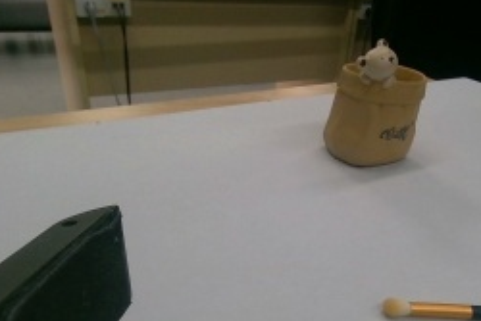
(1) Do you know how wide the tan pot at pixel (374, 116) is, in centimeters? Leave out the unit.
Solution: 7.3
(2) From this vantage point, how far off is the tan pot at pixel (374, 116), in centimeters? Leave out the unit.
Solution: 35.4
